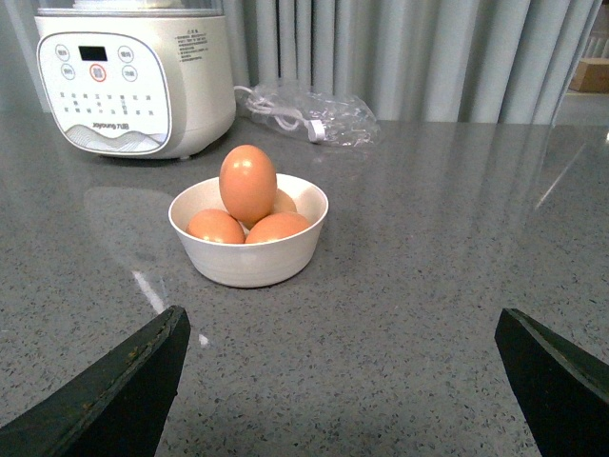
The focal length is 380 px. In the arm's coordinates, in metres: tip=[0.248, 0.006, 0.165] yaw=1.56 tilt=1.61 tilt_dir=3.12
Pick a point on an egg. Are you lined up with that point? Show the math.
Egg: at (248, 183)
Spot straight below the gripper: below the picture
Gap right in the picture ≈ -0.048 m
Gap up in the picture ≈ 0.170 m
Picture right, in the arm's axes = (cos(yaw), sin(yaw)) = (cos(1.56), sin(1.56)) = (0.011, 1.000)
Picture up, in the arm's axes = (-sin(yaw), cos(yaw)) = (-1.000, 0.011)
Move = gap right × picture right + gap up × picture up = -0.048 × (0.011, 1.000) + 0.170 × (-1.000, 0.011) = (-0.171, -0.046) m
Target = tip + move = (0.248, 0.006) + (-0.171, -0.046) = (0.077, -0.040) m
Distance to move = √((-0.171)² + (-0.046)²) = 0.177 m
Lined up (within 0.02 m)? 0.177 ≥ 0.02, so no
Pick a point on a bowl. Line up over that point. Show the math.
Bowl: at (250, 268)
Spot straight below the gripper: below the picture
Gap right in the picture ≈ -0.046 m
Gap up in the picture ≈ 0.134 m
Picture right, in the arm's axes = (cos(yaw), sin(yaw)) = (cos(1.56), sin(1.56)) = (0.011, 1.000)
Picture up, in the arm's axes = (-sin(yaw), cos(yaw)) = (-1.000, 0.011)
Move = gap right × picture right + gap up × picture up = -0.046 × (0.011, 1.000) + 0.134 × (-1.000, 0.011) = (-0.135, -0.045) m
Target = tip + move = (0.248, 0.006) + (-0.135, -0.045) = (0.113, -0.039) m
Distance to move = √((-0.135)² + (-0.045)²) = 0.142 m
Lined up to begin with (within 0.02 m)? 0.142 ≥ 0.02, so no
